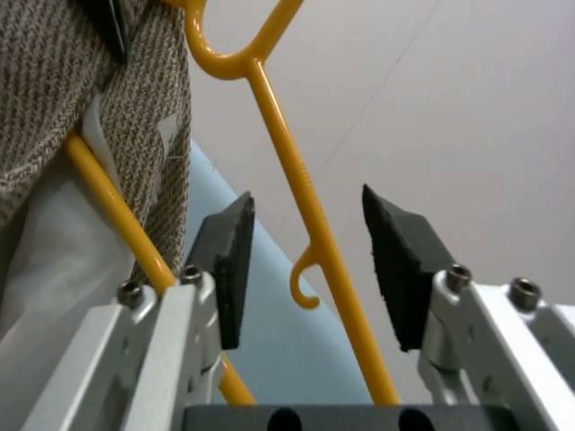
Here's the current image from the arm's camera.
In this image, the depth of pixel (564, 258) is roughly 60.6 cm.
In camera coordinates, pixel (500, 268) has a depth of 62.9 cm.
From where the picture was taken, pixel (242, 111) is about 87.2 cm away.
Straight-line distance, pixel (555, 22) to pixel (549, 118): 19.7 cm.
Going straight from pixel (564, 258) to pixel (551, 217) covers 6.8 cm.
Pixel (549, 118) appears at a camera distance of 67.0 cm.
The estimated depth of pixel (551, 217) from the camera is 62.7 cm.
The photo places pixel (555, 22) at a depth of 71.1 cm.
